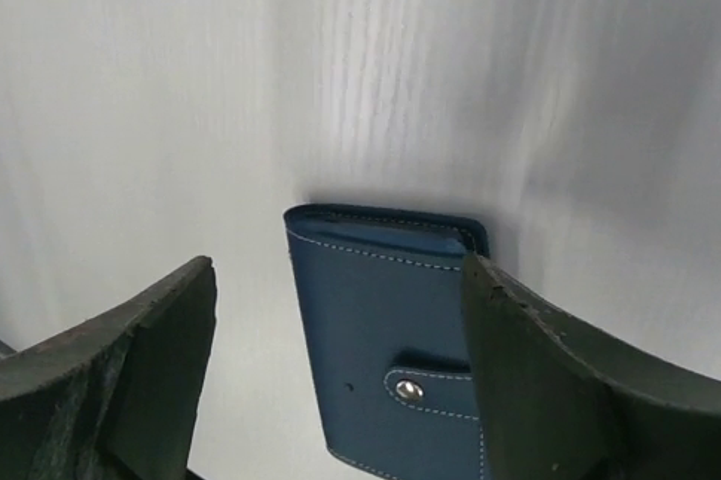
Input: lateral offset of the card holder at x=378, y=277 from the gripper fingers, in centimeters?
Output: Right: 1.2 centimeters.
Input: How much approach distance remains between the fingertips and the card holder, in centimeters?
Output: 1.9 centimeters.
